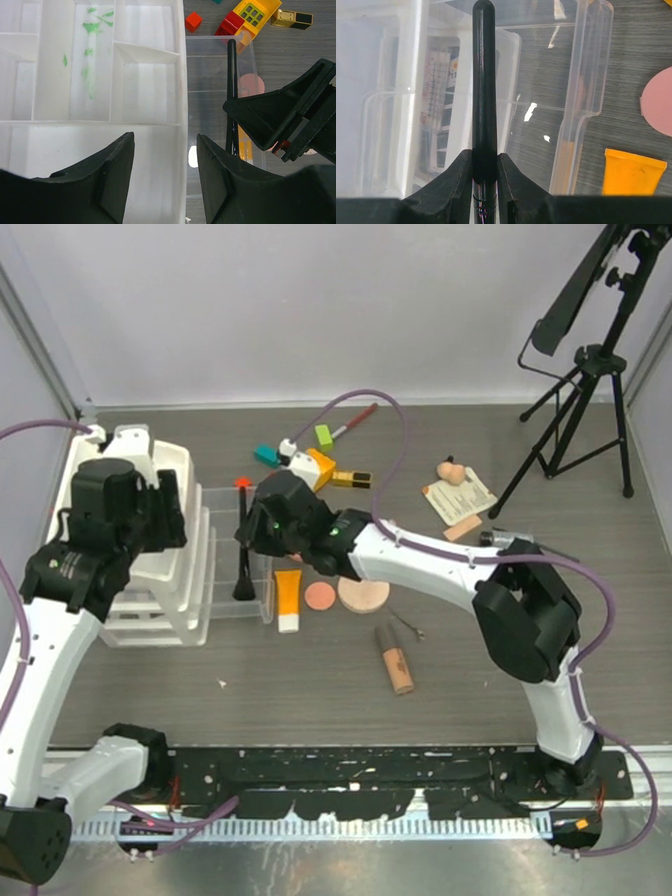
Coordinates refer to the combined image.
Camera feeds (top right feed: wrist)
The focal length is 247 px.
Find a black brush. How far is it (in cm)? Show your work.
Pixel: (483, 74)
Opposite edges: (472, 130), (496, 130)
Apparent span = 496 - 472 = 24 px
Physical span ~ 1.3 cm
Depth = focal length * physical span / apparent span = 247 * 1.3 / 24 = 13.4 cm
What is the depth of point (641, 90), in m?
0.208
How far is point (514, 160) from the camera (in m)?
0.290
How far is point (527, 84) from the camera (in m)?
0.275
